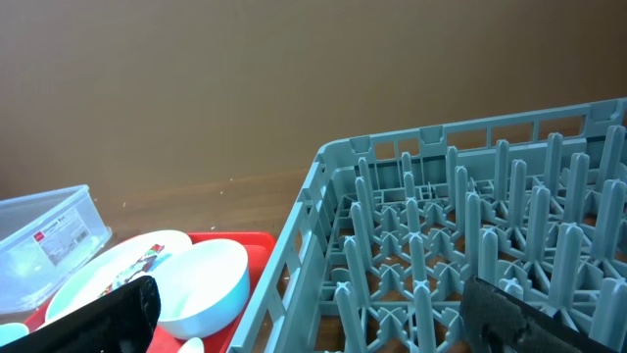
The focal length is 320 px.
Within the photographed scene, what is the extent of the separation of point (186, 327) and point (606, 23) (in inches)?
26.18

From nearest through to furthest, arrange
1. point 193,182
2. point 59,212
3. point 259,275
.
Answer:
1. point 259,275
2. point 59,212
3. point 193,182

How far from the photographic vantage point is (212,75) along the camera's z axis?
1.935 ft

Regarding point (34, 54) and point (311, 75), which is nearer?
point (311, 75)

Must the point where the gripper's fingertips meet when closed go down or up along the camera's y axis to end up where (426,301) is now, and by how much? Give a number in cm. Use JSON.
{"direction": "down", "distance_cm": 4.7}

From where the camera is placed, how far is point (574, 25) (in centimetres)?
45.7

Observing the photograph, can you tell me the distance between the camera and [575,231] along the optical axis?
0.219m

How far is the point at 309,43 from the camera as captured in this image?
0.533 m

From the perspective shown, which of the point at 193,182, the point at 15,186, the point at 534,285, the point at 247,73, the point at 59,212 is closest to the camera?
the point at 534,285

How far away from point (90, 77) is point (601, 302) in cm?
80.9

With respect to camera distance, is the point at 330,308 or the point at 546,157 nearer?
the point at 330,308

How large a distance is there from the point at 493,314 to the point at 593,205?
35.6cm

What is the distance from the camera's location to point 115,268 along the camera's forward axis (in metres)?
0.462

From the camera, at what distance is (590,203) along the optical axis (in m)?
0.332

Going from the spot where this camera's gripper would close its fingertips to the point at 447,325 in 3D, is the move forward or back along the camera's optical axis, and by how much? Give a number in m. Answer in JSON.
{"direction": "forward", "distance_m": 0.170}

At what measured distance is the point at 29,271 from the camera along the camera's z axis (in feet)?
1.430

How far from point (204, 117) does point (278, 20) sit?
23.8 cm

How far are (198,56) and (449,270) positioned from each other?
533mm

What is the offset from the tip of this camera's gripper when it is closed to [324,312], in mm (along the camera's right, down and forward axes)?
(14, 99, 219)

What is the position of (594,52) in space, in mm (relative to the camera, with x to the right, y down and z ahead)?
(421, -184, 468)

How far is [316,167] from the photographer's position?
1.280 feet

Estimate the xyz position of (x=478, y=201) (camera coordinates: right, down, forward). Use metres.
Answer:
(0.149, 0.022, 0.280)

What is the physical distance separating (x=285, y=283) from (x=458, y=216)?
8.08 inches

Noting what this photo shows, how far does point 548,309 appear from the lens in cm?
25.3

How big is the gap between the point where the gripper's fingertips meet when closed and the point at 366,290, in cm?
21.6

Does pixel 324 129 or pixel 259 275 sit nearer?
pixel 259 275

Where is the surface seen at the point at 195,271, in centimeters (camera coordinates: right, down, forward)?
(-14.0, 11.5, 38.7)
